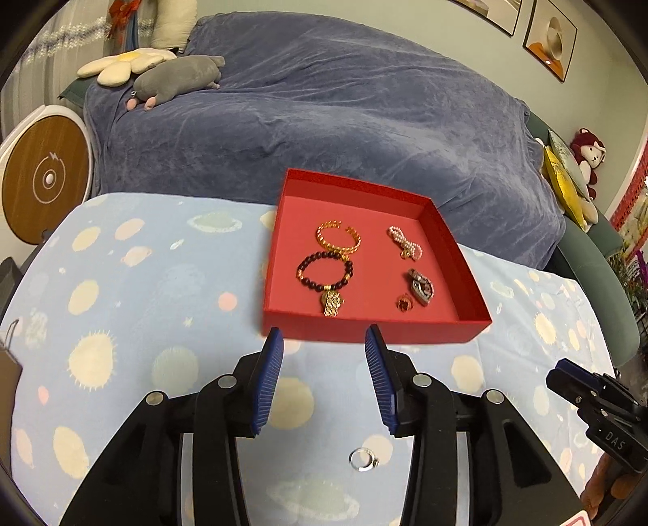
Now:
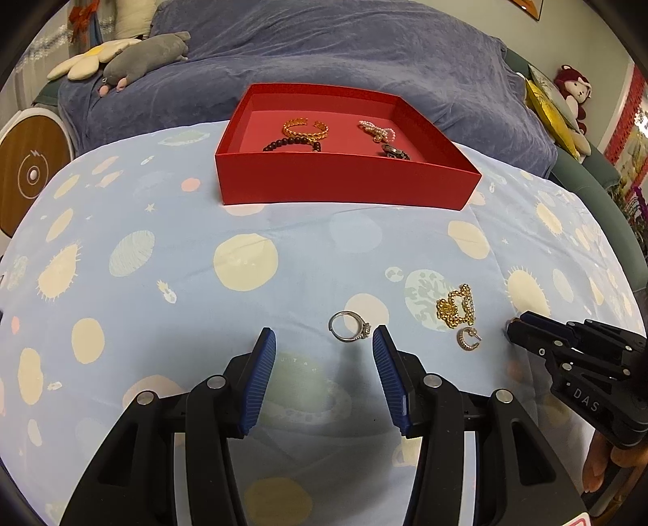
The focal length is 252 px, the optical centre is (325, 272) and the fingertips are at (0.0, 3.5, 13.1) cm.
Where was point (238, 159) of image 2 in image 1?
[283, 314]
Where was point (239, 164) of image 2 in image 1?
[283, 317]
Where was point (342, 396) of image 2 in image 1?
[353, 503]
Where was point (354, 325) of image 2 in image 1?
[367, 458]
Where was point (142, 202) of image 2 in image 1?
[178, 311]
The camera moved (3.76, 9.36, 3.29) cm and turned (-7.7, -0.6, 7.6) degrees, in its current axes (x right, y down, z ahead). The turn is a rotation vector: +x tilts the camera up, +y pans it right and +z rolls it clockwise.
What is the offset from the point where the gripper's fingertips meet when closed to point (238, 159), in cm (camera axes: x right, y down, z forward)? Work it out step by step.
Same point in image 1: (283, 314)
Lens distortion: too large to triangulate
Estimated depth: about 16.3 cm
Right of the camera: about -6.4 cm
Down from the camera: about -8.2 cm
From the fingertips = (right, down, depth) - fingertips = (-6.4, -8.2, 16.3) - (0.0, 3.5, 13.1) = (-6.4, -11.7, 3.2) cm
Between the fingers? no
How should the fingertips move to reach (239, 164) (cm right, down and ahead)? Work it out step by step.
Same point in image 1: (283, 317)
Lens distortion: too large to triangulate
Estimated depth: about 16.6 cm
Right of the camera: about -6.4 cm
Down from the camera: about -7.9 cm
From the fingertips = (right, down, depth) - fingertips = (-6.4, -7.9, 16.6) - (0.0, 3.5, 13.1) = (-6.4, -11.4, 3.5) cm
Between the fingers? no
